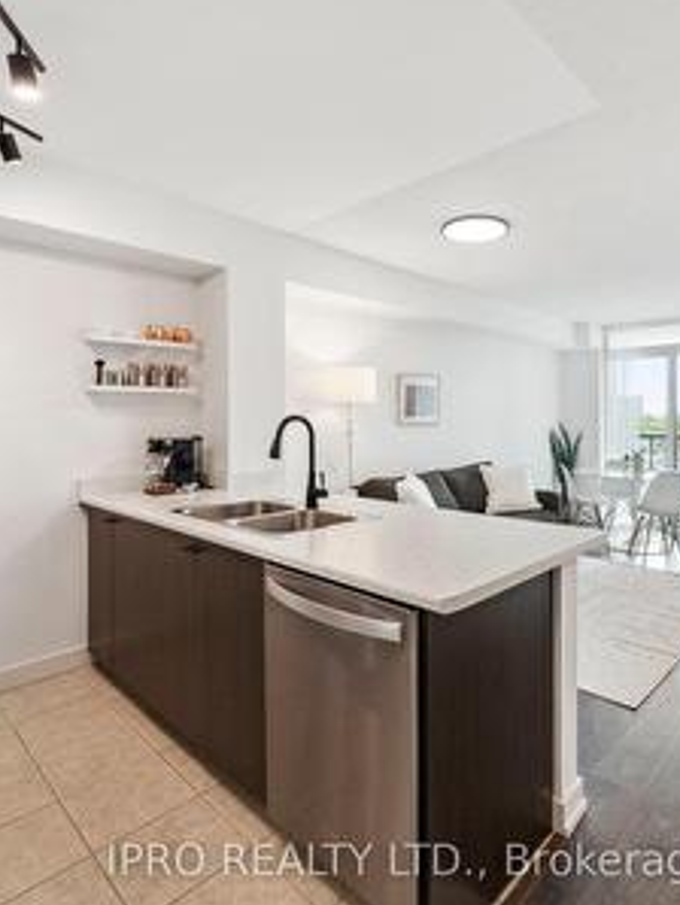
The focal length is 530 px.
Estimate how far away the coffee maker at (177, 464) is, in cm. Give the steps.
Endpoints: (147, 452), (203, 452)
Physical size ~ 31.4 cm
Size in the image = 203 - 147 = 56 px
Depth = focal length * physical size / size in the image = 530 * 31.4 / 56 = 297.2 cm
